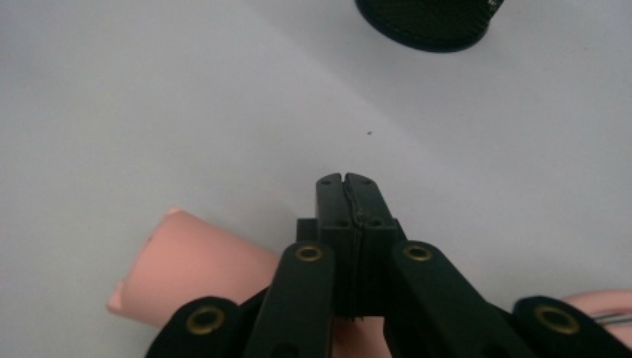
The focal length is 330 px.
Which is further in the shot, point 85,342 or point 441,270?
point 85,342

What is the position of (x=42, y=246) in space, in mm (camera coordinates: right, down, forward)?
(-92, 23, 108)

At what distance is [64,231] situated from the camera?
0.111 meters

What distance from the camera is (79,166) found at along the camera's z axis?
123mm

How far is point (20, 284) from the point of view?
0.103 m

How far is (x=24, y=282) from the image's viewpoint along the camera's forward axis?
0.338 feet

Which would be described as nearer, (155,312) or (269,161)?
(155,312)

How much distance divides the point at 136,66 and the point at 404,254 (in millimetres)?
146

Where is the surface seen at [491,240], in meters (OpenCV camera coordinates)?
(0.070, 0.025, 0.129)

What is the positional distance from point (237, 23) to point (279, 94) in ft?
0.171

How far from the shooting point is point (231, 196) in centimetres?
12.5

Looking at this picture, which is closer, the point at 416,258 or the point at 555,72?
the point at 416,258

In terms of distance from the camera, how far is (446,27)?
6.98 inches

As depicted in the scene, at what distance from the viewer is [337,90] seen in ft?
0.512

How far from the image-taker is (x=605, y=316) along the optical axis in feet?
0.329

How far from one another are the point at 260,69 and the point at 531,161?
13.5 cm

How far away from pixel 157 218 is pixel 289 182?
5.1cm
